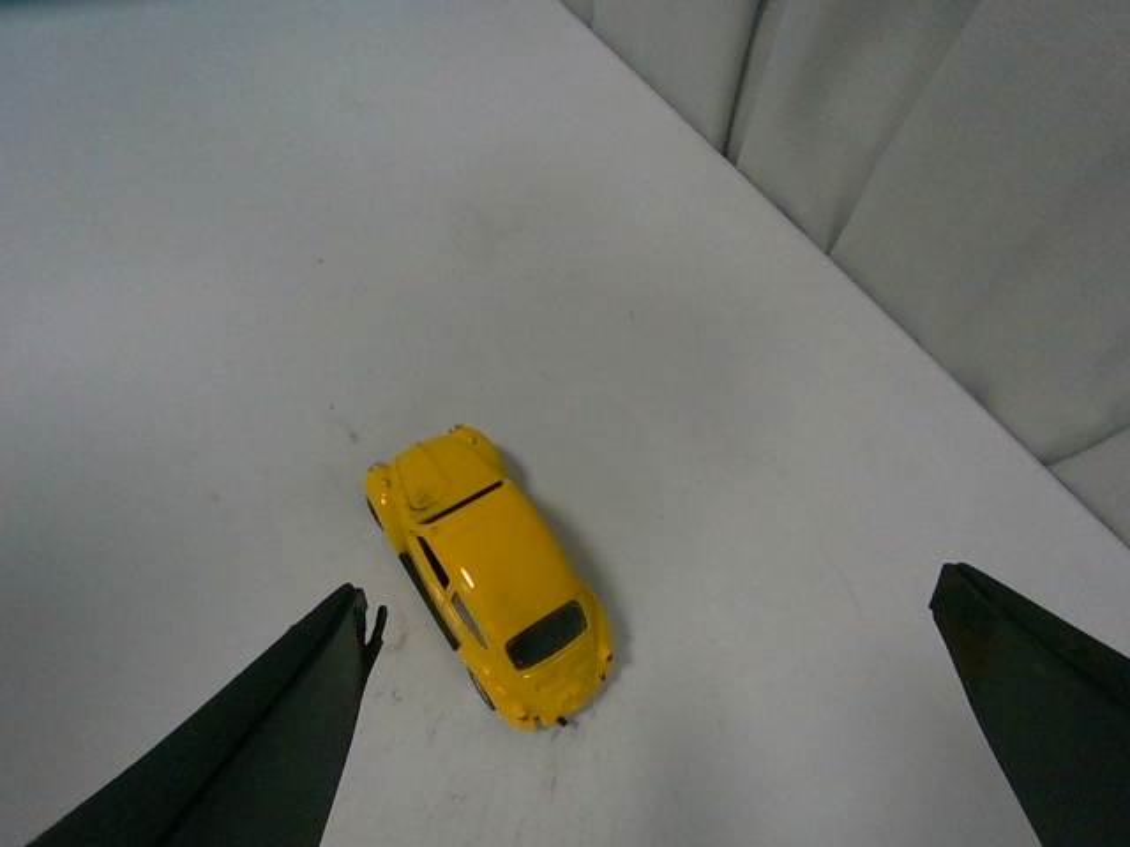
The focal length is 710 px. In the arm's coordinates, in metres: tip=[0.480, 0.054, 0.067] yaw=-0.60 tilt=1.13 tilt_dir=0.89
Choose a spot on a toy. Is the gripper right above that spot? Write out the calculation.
Toy: pixel (504, 595)
Spot straight below the gripper: (510, 761)
Gap right in the picture ≈ -0.009 m
Gap up in the picture ≈ 0.039 m
Picture right, in the arm's axes = (cos(yaw), sin(yaw)) = (cos(-0.60), sin(-0.60)) = (0.825, -0.565)
Picture up, in the arm's axes = (-sin(yaw), cos(yaw)) = (0.565, 0.825)
Move = gap right * picture right + gap up * picture up = -0.009 * (0.825, -0.565) + 0.039 * (0.565, 0.825) = (0.015, 0.037) m
Target = tip + move = (0.480, 0.054) + (0.015, 0.037) = (0.495, 0.091) m
Distance to move = sqrt(0.015^2 + 0.037^2) = 0.040 m
Lined up (within 0.02 m)? 0.040 >= 0.02, so no
